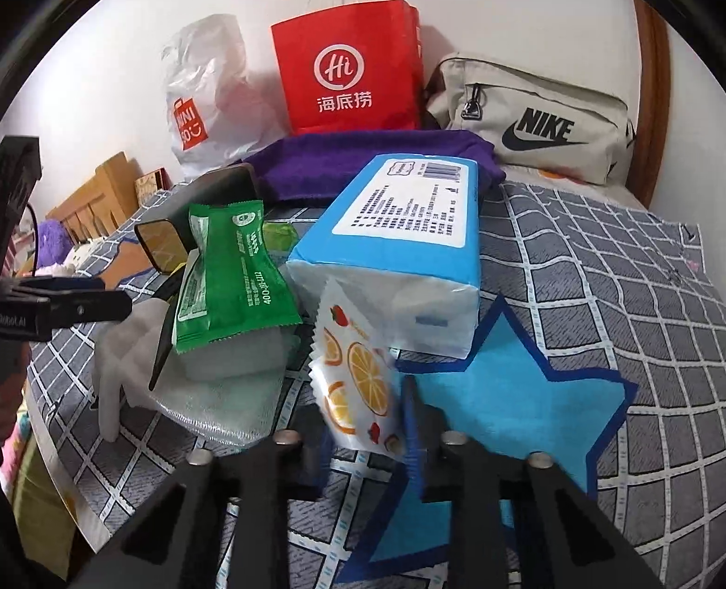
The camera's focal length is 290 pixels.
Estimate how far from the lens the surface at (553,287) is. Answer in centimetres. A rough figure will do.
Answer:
approx. 17 cm
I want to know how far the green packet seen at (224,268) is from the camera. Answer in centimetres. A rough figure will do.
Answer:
approx. 13 cm
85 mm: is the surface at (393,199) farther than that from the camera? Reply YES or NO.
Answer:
YES
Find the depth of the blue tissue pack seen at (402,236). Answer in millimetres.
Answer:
approx. 129 mm
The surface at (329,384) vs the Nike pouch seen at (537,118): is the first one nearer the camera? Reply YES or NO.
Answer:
YES
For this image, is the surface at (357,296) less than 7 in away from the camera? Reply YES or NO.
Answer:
YES
